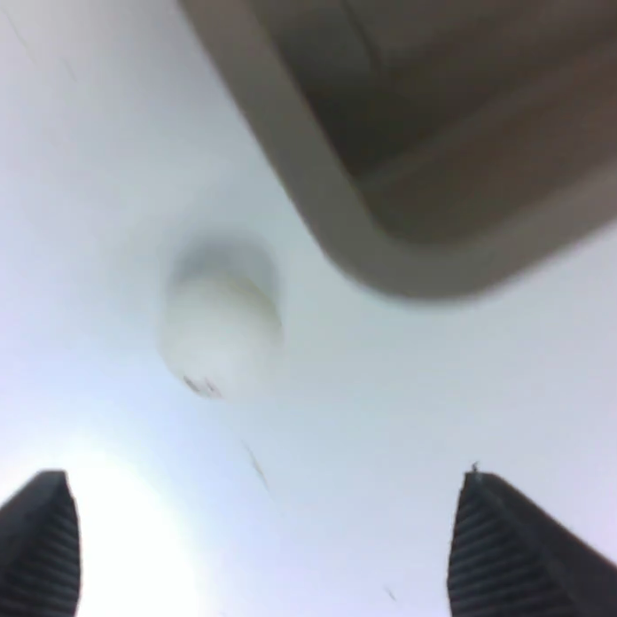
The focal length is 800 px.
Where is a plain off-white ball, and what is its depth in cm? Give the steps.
Location: (222, 326)
Edge pixels: (160, 336), (283, 336)
Span in pixels = 283 - 160 = 123 px
True span: about 4.3 cm
Depth = focal length * true span / span in pixels = 800 * 4.3 / 123 = 28.0 cm
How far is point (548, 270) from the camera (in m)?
0.293
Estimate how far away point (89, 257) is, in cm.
27.2
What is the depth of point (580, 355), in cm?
29.6
